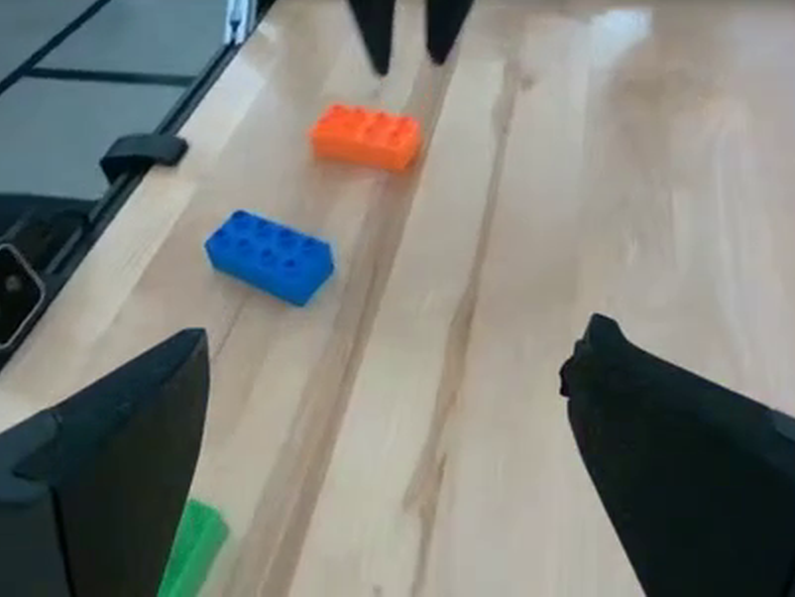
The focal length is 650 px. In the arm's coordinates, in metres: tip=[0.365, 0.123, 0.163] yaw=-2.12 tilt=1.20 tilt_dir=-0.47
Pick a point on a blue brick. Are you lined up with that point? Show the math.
Blue brick: at (266, 252)
Going straight down, the gripper lands: below the image
Error right in the image ≈ -0.065 m
Error up in the image ≈ 0.173 m
Image right, in the arm's axes = (cos(yaw), sin(yaw)) = (cos(-2.12), sin(-2.12)) = (-0.522, -0.853)
Image up, in the arm's axes = (-sin(yaw), cos(yaw)) = (0.853, -0.522)
Move = error right × image right + error up × image up = -0.065 × (-0.522, -0.853) + 0.173 × (0.853, -0.522) = (0.181, -0.035) m
Goal = tip + move = (0.365, 0.123) + (0.181, -0.035) = (0.546, 0.088) m
Length of the move = √(0.181² + (-0.035)²) = 0.184 m
Lined up (within 0.02 m)? 0.184 ≥ 0.02, so no
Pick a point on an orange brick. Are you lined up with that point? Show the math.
Orange brick: at (363, 137)
Going straight down, the gripper lands: below the image
Error right in the image ≈ -0.010 m
Error up in the image ≈ 0.264 m
Image right, in the arm's axes = (cos(yaw), sin(yaw)) = (cos(-2.12), sin(-2.12)) = (-0.522, -0.853)
Image up, in the arm's axes = (-sin(yaw), cos(yaw)) = (0.853, -0.522)
Move = error right × image right + error up × image up = -0.010 × (-0.522, -0.853) + 0.264 × (0.853, -0.522) = (0.230, -0.129) m
Goal = tip + move = (0.365, 0.123) + (0.230, -0.129) = (0.595, -0.006) m
Length of the move = √(0.230² + (-0.129)²) = 0.264 m
Lined up (within 0.02 m)? 0.264 ≥ 0.02, so no
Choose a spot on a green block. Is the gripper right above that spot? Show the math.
Green block: at (205, 530)
Going straight down, the gripper lands: below the image
Error right in the image ≈ -0.081 m
Error up in the image ≈ 0.036 m
Image right, in the arm's axes = (cos(yaw), sin(yaw)) = (cos(-2.12), sin(-2.12)) = (-0.522, -0.853)
Image up, in the arm's axes = (-sin(yaw), cos(yaw)) = (0.853, -0.522)
Move = error right × image right + error up × image up = -0.081 × (-0.522, -0.853) + 0.036 × (0.853, -0.522) = (0.073, 0.050) m
Goal = tip + move = (0.365, 0.123) + (0.073, 0.050) = (0.438, 0.173) m
Length of the move = √(0.073² + 0.050²) = 0.088 m
Lined up (within 0.02 m)? 0.088 ≥ 0.02, so no
